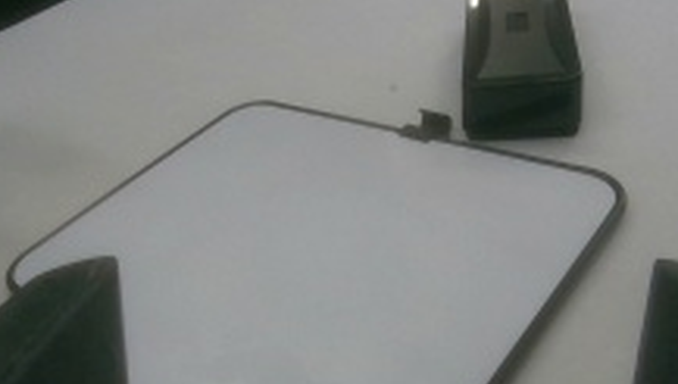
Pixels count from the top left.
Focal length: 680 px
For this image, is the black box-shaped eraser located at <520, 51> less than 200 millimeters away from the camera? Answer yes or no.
No
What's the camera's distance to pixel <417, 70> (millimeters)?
Looks like 376 millimeters.
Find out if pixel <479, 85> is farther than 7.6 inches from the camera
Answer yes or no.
Yes
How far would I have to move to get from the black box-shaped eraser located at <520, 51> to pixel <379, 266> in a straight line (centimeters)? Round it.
They're about 13 centimeters apart.
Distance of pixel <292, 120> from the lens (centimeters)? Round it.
Around 34 centimeters.
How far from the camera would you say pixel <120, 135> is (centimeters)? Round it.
37 centimeters, roughly.
